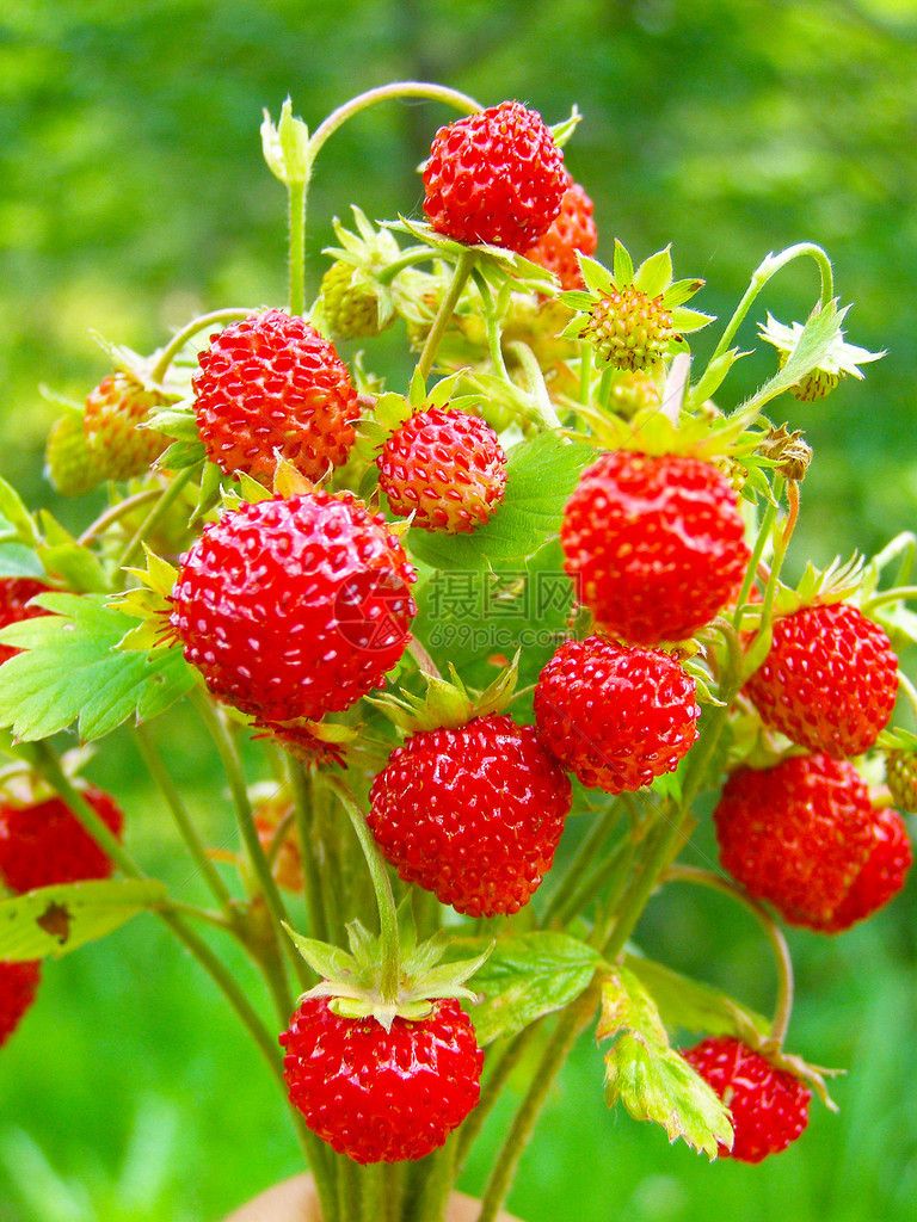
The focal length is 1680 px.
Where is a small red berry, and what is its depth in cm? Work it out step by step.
Position in the image: (472, 813)
Endpoints: (376, 776), (555, 847)
Apparent size = √((555 - 376)² + (847 - 776)²) = 193 px
Physical size ≈ 1.3 cm
Depth = focal length × physical size / apparent size = 1680 × 1.3 / 193 = 11.3 cm
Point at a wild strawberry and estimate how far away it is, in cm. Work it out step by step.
Position in the image: (294, 606)
Endpoints: (184, 646), (408, 565)
Apparent size = √((408 - 184)² + (646 - 565)²) = 238 px
Physical size ≈ 1.4 cm
Depth = focal length × physical size / apparent size = 1680 × 1.4 / 238 = 9.9 cm
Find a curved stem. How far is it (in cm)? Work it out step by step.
Position in the image: (764, 925)
Endpoints: (693, 865), (788, 1024)
Apparent size = √((788 - 693)² + (1024 - 865)²) = 185 px
Physical size ≈ 1.5 cm
Depth = focal length × physical size / apparent size = 1680 × 1.5 / 185 = 13.6 cm
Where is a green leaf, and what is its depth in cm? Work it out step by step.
Position in the image: (654, 1071)
Endpoints: (603, 985), (713, 1156)
Apparent size = √((713 - 603)² + (1156 - 985)²) = 203 px
Physical size ≈ 1.5 cm
Depth = focal length × physical size / apparent size = 1680 × 1.5 / 203 = 12.4 cm
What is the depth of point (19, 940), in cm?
13.7
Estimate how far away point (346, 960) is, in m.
0.117
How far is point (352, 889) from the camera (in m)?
0.133
